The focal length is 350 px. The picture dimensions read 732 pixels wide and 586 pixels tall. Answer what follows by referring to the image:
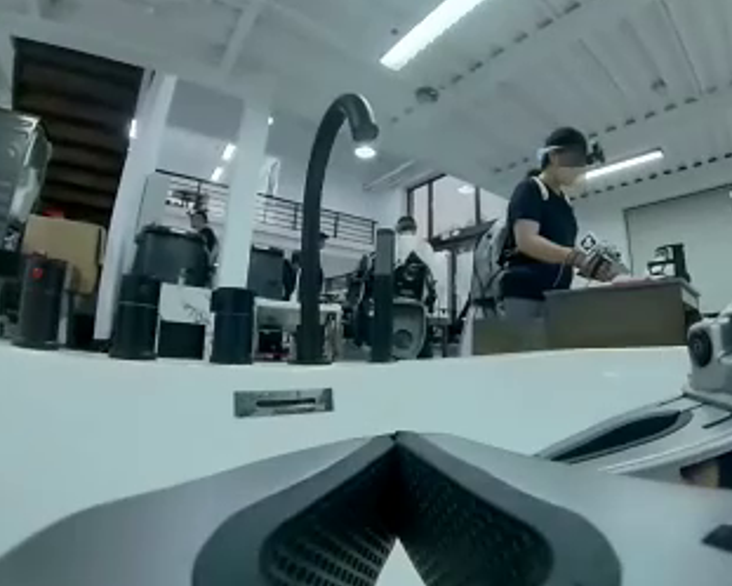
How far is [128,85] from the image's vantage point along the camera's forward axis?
278.4cm

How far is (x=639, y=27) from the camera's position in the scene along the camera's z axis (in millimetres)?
1854

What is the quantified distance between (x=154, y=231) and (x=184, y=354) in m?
1.26

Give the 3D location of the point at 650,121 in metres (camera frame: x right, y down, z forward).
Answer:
(3.231, -1.908, 3.012)

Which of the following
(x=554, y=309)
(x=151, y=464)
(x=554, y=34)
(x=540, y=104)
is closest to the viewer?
(x=151, y=464)

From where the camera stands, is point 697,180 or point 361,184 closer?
point 697,180

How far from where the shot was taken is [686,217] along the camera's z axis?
13.650 ft

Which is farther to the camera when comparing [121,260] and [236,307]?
[121,260]

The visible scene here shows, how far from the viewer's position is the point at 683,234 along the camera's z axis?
13.827 ft

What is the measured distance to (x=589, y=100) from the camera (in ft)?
9.58

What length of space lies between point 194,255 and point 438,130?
2.98 meters

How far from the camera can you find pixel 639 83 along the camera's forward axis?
2.51m

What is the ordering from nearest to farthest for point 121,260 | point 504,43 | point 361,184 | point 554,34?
point 554,34, point 504,43, point 121,260, point 361,184

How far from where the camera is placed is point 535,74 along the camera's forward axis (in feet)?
8.82

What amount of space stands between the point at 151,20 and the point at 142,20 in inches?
3.32

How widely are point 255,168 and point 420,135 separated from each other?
6.922 ft

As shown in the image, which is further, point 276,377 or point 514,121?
point 514,121

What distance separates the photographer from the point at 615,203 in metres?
4.99

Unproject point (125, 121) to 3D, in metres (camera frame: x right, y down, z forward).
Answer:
(-2.440, -1.642, 2.986)

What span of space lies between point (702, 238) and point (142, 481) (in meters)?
6.51

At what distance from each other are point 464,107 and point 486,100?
347mm

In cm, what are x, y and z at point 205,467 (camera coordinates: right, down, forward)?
(-15.6, 17.0, 32.2)

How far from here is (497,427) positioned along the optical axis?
1.764 feet
